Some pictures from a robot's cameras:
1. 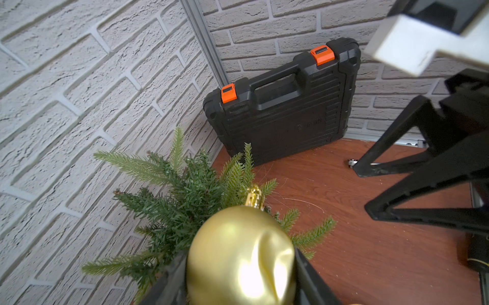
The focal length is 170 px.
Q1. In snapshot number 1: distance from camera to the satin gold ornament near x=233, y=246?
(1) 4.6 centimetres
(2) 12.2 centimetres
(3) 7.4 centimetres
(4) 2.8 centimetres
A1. 3

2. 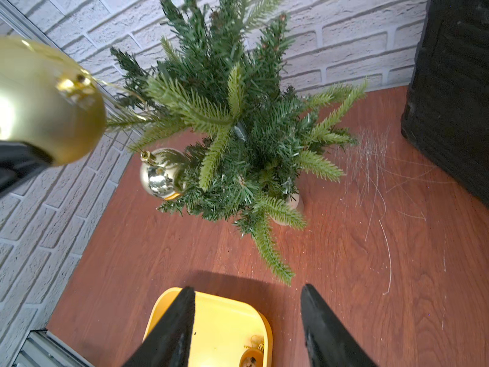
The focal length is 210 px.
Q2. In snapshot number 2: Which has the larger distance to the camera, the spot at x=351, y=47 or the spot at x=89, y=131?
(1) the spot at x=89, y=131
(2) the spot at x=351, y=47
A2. 2

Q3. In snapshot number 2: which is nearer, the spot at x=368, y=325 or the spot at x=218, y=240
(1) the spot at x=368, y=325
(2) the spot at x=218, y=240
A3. 1

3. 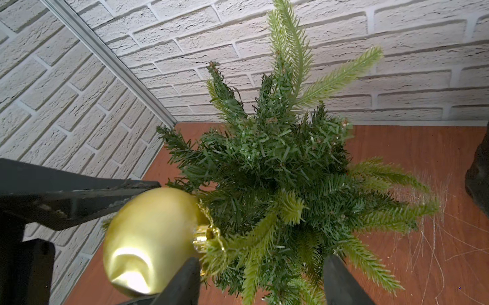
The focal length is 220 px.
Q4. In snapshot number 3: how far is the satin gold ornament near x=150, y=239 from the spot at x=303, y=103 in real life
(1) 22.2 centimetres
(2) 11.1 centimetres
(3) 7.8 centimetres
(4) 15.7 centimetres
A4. 4

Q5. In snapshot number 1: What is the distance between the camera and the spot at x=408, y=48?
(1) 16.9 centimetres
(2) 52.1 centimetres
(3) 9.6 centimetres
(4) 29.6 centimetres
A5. 3

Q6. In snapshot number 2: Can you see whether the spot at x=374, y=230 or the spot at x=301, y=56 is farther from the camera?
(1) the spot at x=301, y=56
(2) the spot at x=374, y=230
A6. 1

